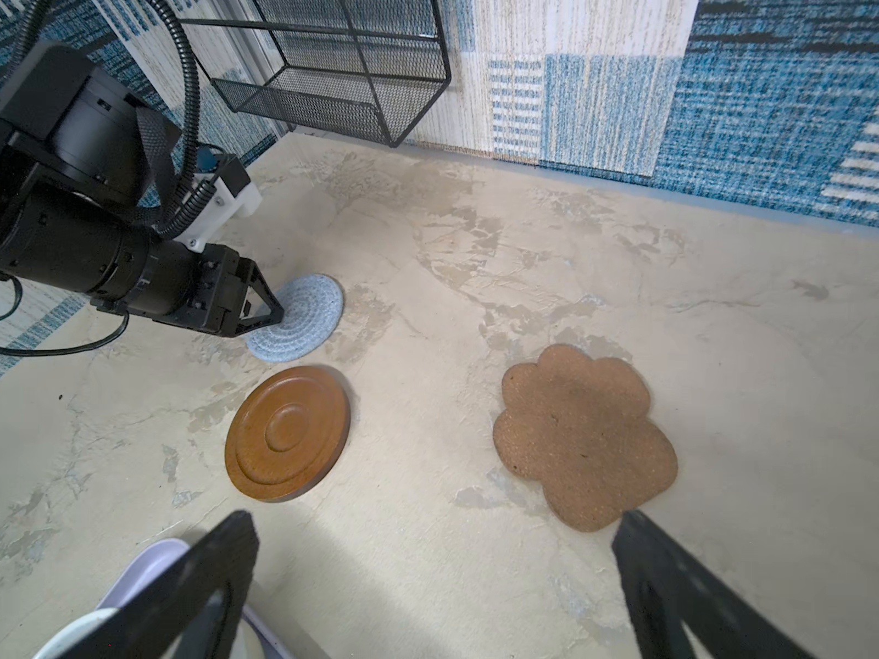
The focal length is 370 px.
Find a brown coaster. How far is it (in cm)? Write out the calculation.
Position in the image: (575, 433)
Endpoints: (513, 472), (648, 396)
Size in the image = sqrt((648 - 513)^2 + (472 - 396)^2) = 155 px
Physical size: about 11.1 cm
Distance from the camera = focal length * physical size / size in the image = 370 * 11.1 / 155 = 26.5 cm
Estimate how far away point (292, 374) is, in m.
0.35
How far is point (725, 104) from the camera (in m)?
0.34
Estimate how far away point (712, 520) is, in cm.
22.6
